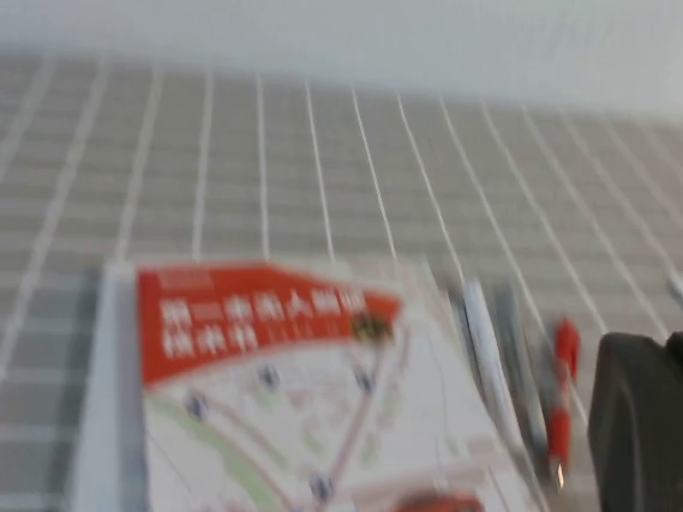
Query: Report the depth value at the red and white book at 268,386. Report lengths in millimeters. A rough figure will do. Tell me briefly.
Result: Its depth is about 371 mm.
